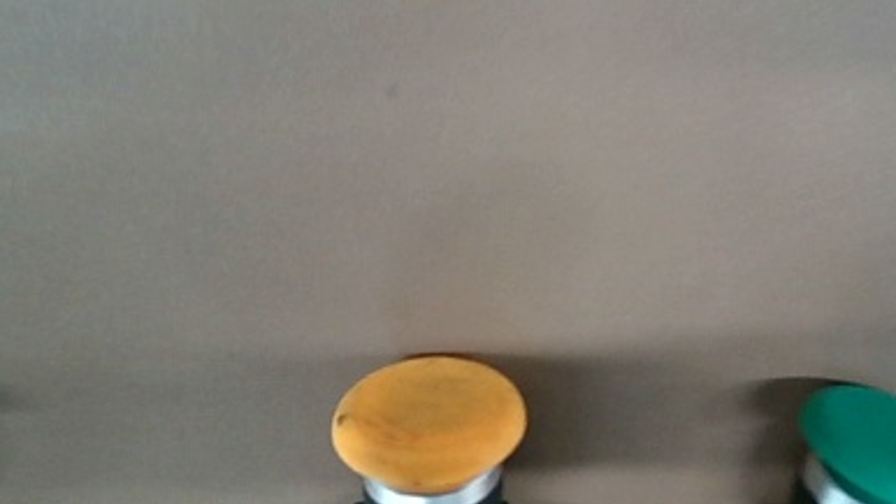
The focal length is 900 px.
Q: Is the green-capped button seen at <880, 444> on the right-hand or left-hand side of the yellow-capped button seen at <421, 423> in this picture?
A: right
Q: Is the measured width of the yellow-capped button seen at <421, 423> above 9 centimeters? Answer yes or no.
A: No
